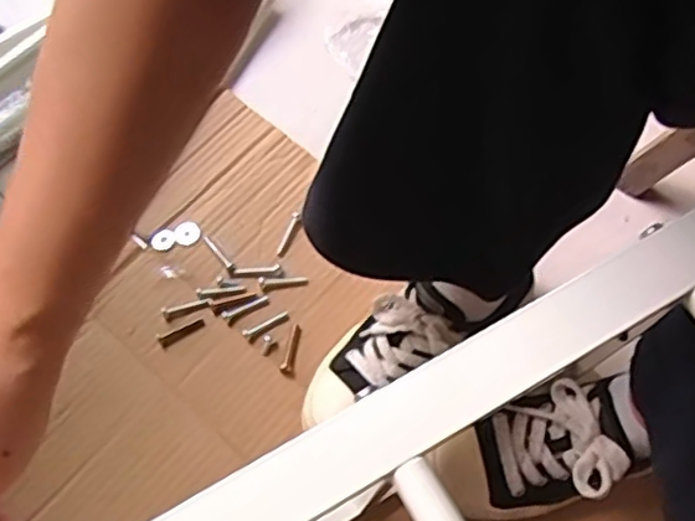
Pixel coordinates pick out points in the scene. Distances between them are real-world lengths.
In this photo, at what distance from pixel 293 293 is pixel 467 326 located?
181 mm

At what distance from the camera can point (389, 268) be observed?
47.7 centimetres

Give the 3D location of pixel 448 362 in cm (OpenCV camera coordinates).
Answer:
(4.1, 4.2, 29.0)

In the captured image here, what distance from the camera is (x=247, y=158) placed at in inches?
28.45

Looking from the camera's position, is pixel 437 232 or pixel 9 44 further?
pixel 9 44

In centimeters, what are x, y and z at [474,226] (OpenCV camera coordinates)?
(8.1, -2.2, 45.2)

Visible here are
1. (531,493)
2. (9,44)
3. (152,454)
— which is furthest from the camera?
(9,44)

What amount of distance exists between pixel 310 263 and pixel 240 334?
9.4cm

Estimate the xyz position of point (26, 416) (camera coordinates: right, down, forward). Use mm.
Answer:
(-126, 61, 279)

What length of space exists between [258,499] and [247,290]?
15.87 inches

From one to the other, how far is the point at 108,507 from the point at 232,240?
25.9 centimetres

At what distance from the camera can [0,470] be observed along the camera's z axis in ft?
0.89

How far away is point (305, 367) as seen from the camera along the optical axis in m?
0.63

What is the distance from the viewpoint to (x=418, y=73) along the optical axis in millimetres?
353

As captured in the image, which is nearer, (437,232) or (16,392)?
(16,392)

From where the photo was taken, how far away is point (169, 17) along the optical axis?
0.29 meters

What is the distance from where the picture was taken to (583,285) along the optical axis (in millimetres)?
303

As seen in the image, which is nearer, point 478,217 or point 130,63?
point 130,63

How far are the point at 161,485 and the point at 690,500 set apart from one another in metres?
0.40

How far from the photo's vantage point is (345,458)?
10.78 inches

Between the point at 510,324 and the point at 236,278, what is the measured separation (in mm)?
405

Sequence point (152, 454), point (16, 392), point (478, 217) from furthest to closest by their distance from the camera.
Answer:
point (152, 454) > point (478, 217) > point (16, 392)

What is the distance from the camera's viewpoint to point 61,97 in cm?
28.3
